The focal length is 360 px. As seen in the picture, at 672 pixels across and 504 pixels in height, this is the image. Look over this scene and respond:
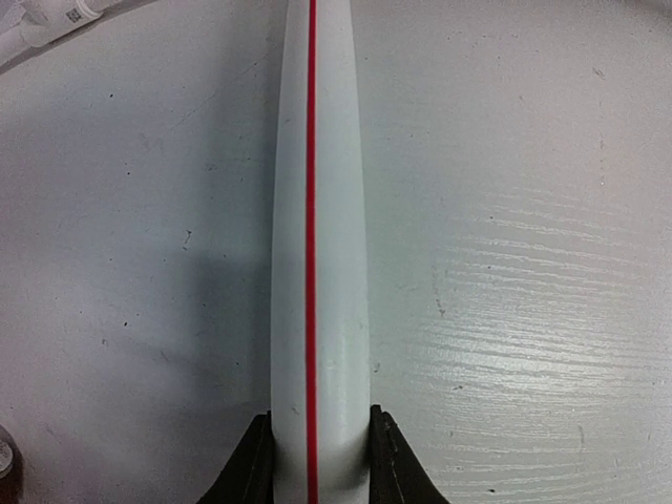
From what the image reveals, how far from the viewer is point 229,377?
0.337ft

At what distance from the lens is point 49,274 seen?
12.4 cm

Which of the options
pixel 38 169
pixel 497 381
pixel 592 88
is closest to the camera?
pixel 497 381

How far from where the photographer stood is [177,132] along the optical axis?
131 mm

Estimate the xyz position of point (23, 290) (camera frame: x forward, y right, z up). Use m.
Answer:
(0.124, -0.141, -0.021)

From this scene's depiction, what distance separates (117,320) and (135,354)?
0.01m

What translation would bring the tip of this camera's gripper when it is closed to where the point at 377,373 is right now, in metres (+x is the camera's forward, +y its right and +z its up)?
(0.004, 0.014, 0.015)

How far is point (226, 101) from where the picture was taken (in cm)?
13.1

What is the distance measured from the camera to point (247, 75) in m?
0.13

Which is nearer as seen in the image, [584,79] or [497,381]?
[497,381]

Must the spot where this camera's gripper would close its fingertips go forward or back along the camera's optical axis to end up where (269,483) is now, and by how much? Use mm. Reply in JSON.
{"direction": "back", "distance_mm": 30}

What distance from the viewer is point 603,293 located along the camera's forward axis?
0.09 meters

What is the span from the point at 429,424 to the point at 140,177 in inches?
5.34

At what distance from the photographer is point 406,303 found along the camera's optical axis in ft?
0.33

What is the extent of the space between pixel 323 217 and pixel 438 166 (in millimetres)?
44

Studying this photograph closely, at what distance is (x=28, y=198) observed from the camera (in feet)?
0.45

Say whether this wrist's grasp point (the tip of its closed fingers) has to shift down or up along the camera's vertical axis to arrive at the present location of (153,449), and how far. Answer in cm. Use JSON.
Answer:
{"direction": "down", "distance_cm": 1.8}

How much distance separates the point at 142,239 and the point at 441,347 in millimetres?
108

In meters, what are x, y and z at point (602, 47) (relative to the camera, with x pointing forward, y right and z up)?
(0.118, 0.132, 0.094)

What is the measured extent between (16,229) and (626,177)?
0.902ft

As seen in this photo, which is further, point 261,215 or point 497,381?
point 261,215

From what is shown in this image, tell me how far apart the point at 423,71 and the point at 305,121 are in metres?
0.05

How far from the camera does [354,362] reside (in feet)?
0.28

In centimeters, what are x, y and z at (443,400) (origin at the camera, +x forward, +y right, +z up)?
(9.3, 3.4, -4.5)

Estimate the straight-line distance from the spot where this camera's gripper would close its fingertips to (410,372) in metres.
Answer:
0.03

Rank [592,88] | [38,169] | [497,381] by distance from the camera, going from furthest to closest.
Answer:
[38,169]
[592,88]
[497,381]

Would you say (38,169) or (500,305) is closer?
(500,305)
